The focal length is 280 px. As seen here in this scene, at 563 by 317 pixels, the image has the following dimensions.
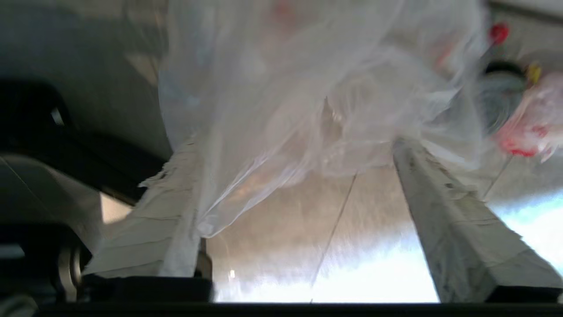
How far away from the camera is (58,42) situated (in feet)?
1.474

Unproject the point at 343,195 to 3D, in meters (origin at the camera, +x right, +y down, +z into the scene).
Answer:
(0.153, 0.087, 0.703)

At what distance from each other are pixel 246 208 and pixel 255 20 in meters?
0.402

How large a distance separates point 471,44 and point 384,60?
16.8 cm

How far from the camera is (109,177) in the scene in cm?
37.9

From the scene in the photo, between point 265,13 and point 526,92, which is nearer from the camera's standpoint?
point 265,13

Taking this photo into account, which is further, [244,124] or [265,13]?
[244,124]

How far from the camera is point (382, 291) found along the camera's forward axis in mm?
961

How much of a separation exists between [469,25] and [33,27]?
28.73 inches

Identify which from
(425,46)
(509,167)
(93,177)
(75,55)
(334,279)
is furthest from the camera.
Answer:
(334,279)

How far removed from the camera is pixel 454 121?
610 mm

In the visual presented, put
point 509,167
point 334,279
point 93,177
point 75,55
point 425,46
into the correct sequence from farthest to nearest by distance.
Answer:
point 334,279 → point 509,167 → point 425,46 → point 75,55 → point 93,177

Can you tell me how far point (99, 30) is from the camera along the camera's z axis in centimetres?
44.7

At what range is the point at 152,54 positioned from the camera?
47.7 centimetres

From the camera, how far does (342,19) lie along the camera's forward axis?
1.584 ft

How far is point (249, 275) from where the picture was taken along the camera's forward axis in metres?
0.819

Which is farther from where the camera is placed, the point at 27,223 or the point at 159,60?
the point at 159,60

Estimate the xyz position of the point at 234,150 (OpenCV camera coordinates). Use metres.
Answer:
(-0.094, -0.019, 0.575)

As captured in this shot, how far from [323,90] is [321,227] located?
375 mm

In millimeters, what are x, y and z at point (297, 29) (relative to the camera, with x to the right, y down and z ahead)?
(27, -222, 482)

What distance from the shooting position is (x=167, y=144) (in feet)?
1.869

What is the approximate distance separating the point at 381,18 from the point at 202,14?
11.96 inches

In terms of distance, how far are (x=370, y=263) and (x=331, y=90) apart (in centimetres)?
57.9
